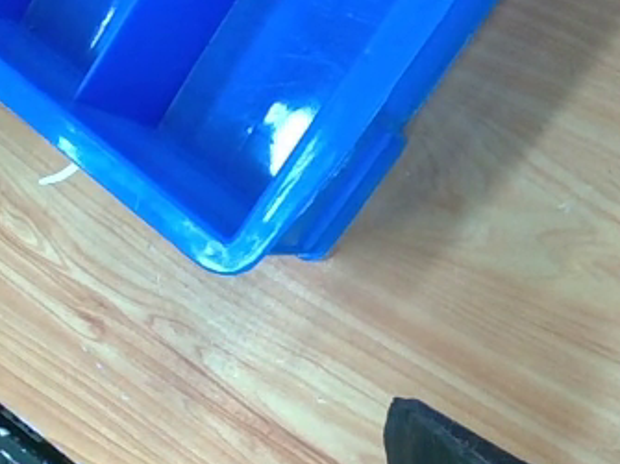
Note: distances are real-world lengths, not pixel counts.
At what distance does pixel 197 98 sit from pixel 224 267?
11.5cm

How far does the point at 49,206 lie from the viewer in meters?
0.335

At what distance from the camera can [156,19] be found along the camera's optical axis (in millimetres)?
288

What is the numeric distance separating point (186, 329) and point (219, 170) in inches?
2.53

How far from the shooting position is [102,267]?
0.326 metres

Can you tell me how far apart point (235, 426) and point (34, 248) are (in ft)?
0.389

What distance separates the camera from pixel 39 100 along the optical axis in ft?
0.775

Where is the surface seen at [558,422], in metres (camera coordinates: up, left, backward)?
(-0.064, -0.081, -0.274)

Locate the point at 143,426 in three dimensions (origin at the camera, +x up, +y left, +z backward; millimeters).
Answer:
(-80, 69, -318)

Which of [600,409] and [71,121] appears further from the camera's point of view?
[600,409]

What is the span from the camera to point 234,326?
12.12 inches

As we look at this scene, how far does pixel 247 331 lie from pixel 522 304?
100 millimetres

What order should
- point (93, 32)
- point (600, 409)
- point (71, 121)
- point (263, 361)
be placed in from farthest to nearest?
point (93, 32) → point (263, 361) → point (600, 409) → point (71, 121)

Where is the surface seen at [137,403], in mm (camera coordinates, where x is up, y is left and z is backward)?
(-71, 72, -319)

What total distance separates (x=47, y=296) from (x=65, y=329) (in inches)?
0.68

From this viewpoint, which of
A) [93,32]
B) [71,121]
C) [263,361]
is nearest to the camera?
[71,121]

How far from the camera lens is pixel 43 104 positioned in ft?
0.772

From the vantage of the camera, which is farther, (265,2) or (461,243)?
(265,2)

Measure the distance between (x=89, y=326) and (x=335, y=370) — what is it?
108 millimetres

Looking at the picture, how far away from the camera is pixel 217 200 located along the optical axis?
0.874ft

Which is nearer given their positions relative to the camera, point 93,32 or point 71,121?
point 71,121

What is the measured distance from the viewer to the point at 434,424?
12.5 centimetres

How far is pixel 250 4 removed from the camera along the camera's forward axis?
1.013 feet
